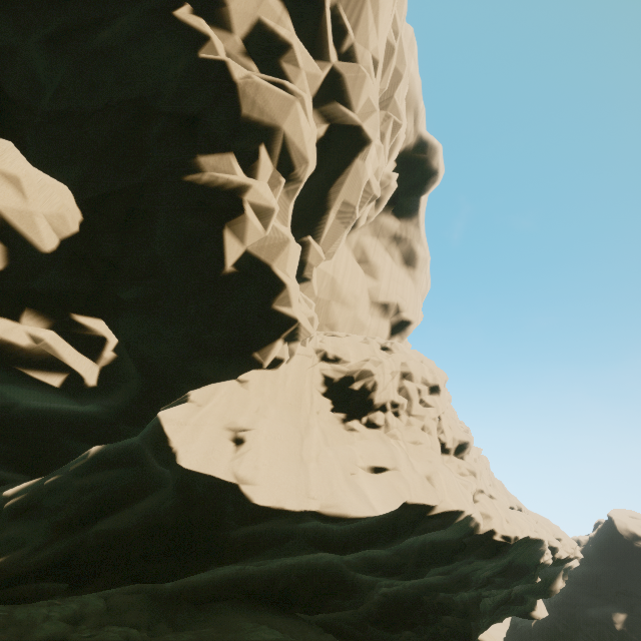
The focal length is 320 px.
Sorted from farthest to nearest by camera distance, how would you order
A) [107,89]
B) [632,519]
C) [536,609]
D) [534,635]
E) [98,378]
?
1. [632,519]
2. [534,635]
3. [536,609]
4. [107,89]
5. [98,378]

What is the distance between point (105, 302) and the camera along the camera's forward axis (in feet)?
32.6

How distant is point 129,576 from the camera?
20.0ft

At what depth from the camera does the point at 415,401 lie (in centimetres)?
1386

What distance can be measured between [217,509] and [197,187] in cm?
921

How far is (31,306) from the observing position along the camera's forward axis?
8.48m

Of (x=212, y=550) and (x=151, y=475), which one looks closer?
(x=212, y=550)

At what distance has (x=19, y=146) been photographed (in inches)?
380

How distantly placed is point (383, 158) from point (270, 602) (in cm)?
2333

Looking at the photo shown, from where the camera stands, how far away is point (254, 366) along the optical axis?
471 inches

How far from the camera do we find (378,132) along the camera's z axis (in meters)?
15.9

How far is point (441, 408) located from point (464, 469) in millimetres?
2555

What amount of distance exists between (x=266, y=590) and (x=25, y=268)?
50.1ft

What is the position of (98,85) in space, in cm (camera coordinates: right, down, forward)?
(-727, -770, 1051)

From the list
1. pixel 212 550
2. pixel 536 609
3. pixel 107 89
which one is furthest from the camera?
pixel 536 609

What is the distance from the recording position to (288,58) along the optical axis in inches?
474

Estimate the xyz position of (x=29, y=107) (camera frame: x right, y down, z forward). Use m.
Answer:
(-9.57, -7.00, 10.54)

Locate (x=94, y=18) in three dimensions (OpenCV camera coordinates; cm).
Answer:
(-709, -948, 1006)

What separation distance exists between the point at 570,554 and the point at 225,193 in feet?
92.1

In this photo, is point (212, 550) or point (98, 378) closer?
point (212, 550)

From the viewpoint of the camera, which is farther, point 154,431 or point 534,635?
point 534,635

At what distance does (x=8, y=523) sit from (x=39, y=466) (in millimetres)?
4335

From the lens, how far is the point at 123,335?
36.7 ft
